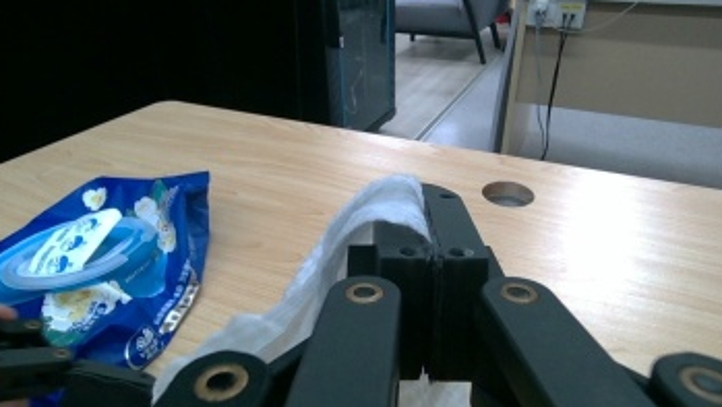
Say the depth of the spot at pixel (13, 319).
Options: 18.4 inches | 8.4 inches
8.4 inches
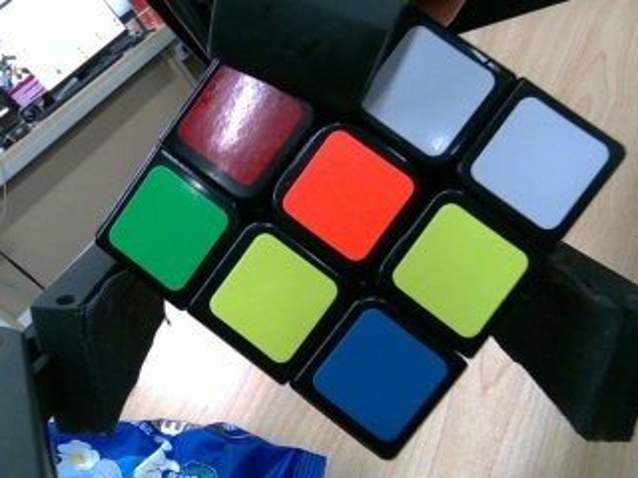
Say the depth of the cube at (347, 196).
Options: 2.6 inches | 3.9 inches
2.6 inches
